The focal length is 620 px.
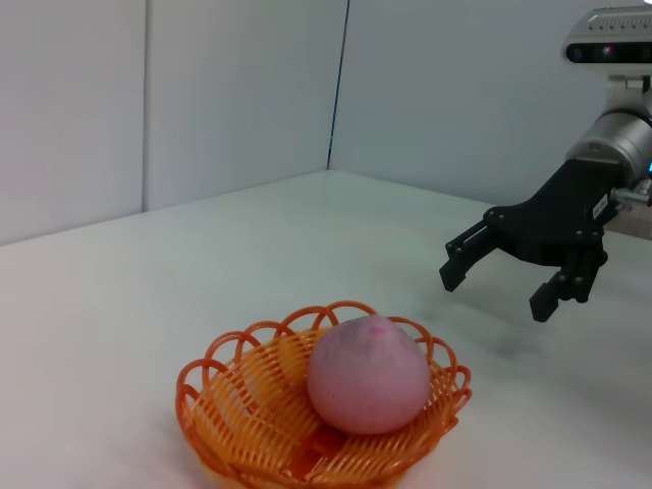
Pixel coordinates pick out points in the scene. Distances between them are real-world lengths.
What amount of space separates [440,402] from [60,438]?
185 millimetres

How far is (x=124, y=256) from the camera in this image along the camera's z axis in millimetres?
506

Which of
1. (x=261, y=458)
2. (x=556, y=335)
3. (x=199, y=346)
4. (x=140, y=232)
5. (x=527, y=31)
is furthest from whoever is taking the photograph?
(x=527, y=31)

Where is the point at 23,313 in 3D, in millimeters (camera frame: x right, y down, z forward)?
(-188, 42, 400)

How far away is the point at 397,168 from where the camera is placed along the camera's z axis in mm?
853

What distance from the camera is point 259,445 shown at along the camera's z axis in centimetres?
29.8

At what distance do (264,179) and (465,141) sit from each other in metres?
0.263

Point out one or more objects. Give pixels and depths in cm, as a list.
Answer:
- basket (229, 402): 30.9 cm

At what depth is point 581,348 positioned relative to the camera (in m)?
0.443

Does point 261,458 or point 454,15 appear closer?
point 261,458

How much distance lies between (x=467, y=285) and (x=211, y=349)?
283mm

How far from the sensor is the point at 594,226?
397 millimetres

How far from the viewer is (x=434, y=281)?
0.531 m

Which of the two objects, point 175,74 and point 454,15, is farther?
point 454,15

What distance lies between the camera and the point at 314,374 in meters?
0.308

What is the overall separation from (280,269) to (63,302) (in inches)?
6.69

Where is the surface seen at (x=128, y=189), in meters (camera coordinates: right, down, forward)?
(-0.180, -0.054, 0.589)

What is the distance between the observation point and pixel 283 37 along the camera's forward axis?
71.5 centimetres
